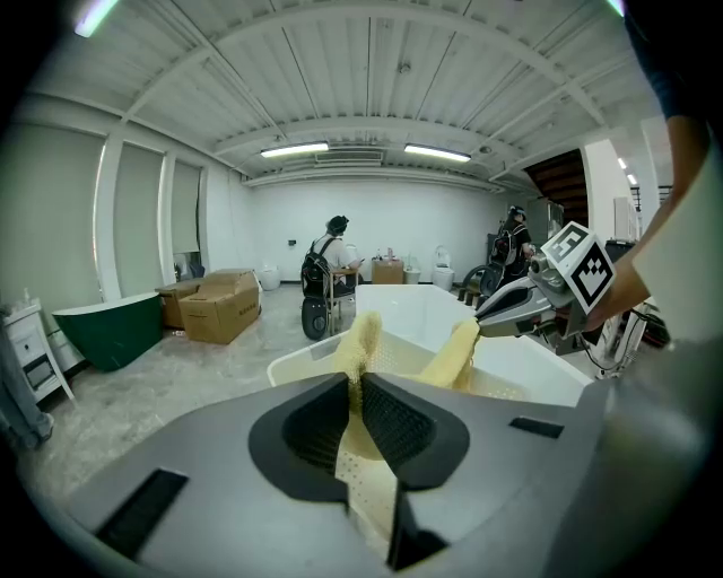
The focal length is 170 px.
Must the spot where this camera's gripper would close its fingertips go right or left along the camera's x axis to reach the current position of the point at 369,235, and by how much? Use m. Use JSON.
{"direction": "right", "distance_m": 0.270}

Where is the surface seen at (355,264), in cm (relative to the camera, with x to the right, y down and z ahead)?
(-3.5, -22.8, 175.1)

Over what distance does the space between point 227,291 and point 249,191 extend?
141.16 inches

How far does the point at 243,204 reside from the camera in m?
3.538

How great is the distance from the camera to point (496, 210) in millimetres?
3859

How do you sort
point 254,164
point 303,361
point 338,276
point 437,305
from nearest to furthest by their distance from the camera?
point 303,361 → point 437,305 → point 338,276 → point 254,164

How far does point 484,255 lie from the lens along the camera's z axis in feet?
13.703

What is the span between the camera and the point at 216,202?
266.1 centimetres

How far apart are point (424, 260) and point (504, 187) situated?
303.2 centimetres

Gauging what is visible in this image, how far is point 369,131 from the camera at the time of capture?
7.897 feet

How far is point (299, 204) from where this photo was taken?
3.914m

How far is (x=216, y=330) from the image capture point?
1.411 m

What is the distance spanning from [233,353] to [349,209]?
3.757 m

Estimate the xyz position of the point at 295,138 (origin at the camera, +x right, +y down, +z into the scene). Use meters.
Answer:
(-1.164, -2.744, 2.443)

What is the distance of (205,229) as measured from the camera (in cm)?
251.1

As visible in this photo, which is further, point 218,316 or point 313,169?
point 313,169

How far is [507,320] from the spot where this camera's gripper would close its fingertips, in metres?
0.187

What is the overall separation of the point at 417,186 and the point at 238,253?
4.648 m

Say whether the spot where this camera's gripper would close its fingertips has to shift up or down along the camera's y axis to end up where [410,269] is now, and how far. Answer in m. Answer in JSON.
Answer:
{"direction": "up", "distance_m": 0.480}

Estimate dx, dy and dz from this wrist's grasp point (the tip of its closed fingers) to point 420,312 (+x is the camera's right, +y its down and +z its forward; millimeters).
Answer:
(585, 190, 1454)

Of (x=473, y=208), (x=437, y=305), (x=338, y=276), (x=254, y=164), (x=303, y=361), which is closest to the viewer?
(x=303, y=361)

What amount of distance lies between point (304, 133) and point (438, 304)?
3.188 m

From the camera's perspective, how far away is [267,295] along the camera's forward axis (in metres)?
3.282

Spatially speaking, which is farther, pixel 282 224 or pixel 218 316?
pixel 282 224

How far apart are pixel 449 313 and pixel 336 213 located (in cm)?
365.1

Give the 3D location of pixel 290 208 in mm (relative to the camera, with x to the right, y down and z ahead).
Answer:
(-1713, -1991, 3931)

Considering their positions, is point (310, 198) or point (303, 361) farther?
point (310, 198)
